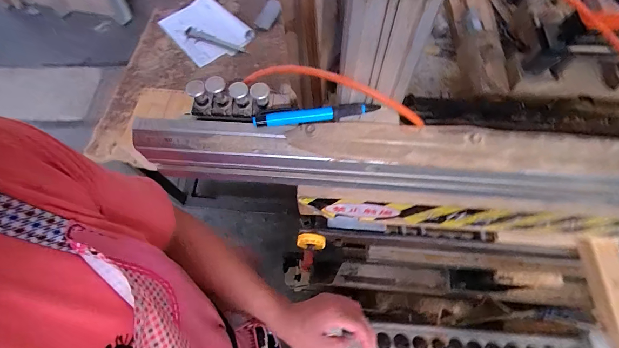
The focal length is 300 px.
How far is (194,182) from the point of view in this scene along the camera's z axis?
50.42 inches

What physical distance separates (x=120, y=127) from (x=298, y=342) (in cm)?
79.0

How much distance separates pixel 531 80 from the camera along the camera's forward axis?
0.544 meters

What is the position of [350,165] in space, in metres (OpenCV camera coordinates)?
(0.041, -0.009, 0.308)

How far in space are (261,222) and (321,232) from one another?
0.891 metres

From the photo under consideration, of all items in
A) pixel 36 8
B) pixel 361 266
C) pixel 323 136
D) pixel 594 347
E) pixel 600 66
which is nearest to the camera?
pixel 323 136

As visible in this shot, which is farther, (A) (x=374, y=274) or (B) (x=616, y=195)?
(A) (x=374, y=274)

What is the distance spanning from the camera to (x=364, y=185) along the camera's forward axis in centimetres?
35.5

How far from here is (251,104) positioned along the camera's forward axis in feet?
0.992

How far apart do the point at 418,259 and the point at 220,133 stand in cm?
50.9

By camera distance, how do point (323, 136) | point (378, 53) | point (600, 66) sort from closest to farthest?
point (378, 53) < point (323, 136) < point (600, 66)

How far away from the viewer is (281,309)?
1.362 ft

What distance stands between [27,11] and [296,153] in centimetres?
189.5

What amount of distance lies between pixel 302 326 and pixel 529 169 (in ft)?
1.055

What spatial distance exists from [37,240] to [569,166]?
1.406 ft

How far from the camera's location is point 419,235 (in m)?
0.502

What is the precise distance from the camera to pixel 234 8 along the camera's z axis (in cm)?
115.8

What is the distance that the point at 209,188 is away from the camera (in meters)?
1.302

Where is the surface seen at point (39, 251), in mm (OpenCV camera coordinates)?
(-170, 48, 191)

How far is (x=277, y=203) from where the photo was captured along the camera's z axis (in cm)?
132.4

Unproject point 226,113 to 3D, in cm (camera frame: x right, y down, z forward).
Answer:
(-8.3, -6.0, 30.2)

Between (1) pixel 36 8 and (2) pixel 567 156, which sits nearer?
(2) pixel 567 156

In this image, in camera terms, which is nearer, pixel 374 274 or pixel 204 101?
pixel 204 101
